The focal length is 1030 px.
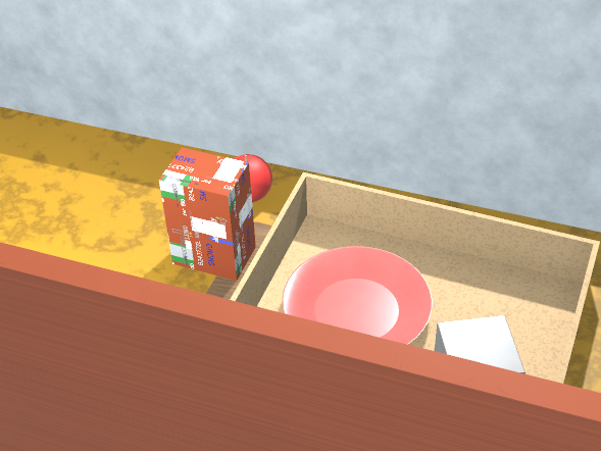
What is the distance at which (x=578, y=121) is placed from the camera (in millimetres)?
1715

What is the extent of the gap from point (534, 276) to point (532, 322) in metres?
0.082

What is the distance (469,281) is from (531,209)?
0.556 m

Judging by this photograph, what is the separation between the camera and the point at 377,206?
1403 millimetres

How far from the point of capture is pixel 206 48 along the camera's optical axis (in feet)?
6.148

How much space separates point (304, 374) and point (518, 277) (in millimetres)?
774

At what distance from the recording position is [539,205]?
186.3 centimetres

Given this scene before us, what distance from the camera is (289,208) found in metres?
1.375

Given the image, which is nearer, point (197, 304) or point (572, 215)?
point (197, 304)

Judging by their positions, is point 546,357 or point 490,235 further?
point 490,235

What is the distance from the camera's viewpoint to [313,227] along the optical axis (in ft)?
4.741

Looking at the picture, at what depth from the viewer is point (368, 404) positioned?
64.7cm

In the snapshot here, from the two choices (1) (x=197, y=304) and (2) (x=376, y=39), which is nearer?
(1) (x=197, y=304)

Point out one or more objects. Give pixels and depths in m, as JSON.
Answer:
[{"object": "box", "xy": [208, 212], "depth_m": 1.305}, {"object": "plate", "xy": [360, 293], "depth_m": 1.349}]

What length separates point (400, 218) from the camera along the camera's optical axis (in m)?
1.402

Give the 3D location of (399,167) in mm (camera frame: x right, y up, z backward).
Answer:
(183, 106, -1914)

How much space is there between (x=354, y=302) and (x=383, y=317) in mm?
44

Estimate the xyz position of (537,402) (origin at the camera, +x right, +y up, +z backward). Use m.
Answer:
(0.135, -0.101, -0.593)
